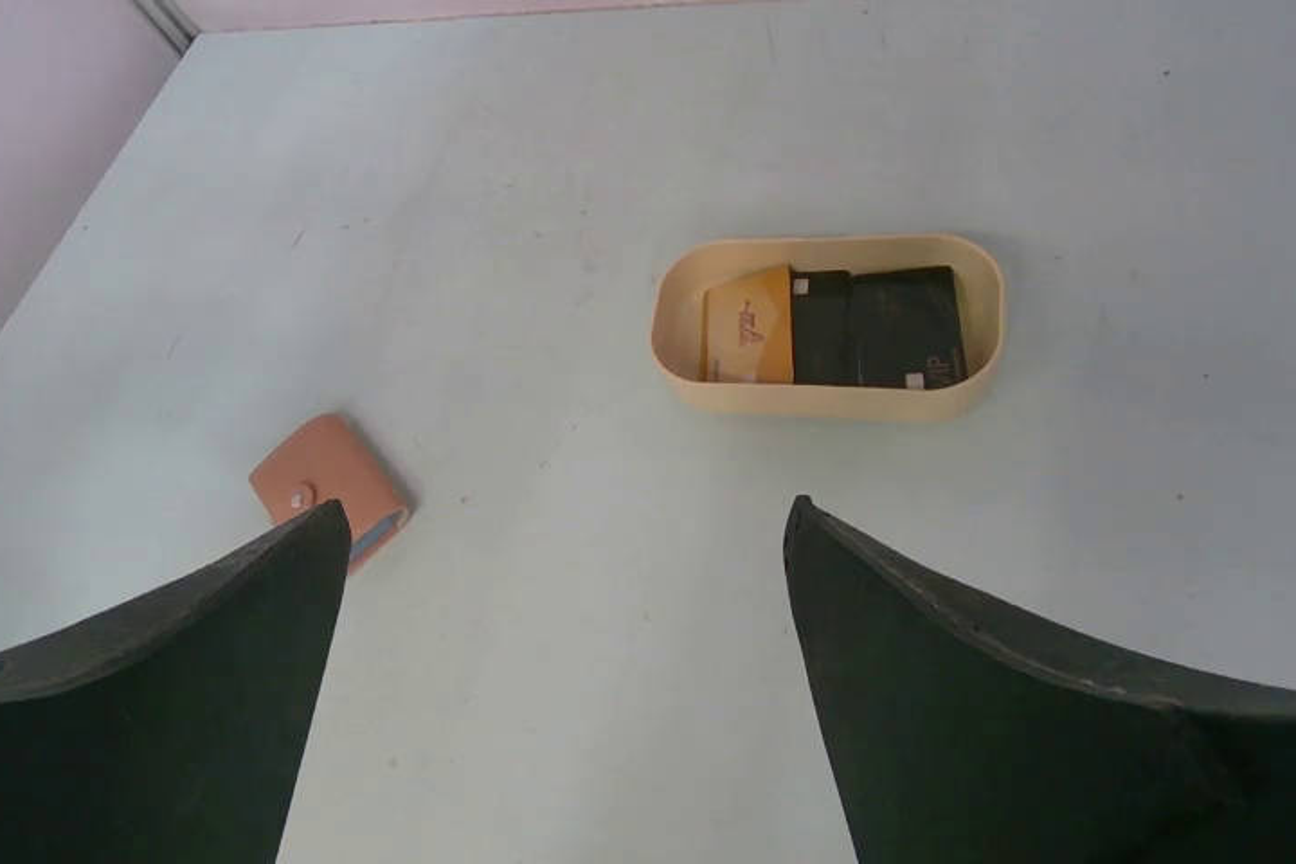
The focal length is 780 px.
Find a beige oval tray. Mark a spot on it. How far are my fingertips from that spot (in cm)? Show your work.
Where the fingertips would meet: pixel (563, 520), depth ≈ 14.9 cm
Beige oval tray: pixel (726, 260), depth ≈ 47.8 cm
Ahead = object depth − fingertip depth = 47.8 − 14.9 = 32.9 cm
Right of the fingertips ≈ 9.7 cm
Down from the fingertips ≈ -12.3 cm
Distance = √(ahead² + right² + down²) = √(32.9² + 9.7² + (-12.3)²) = 36.4 cm
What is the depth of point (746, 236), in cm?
51.9
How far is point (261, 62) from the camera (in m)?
0.823
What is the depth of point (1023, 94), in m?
0.496
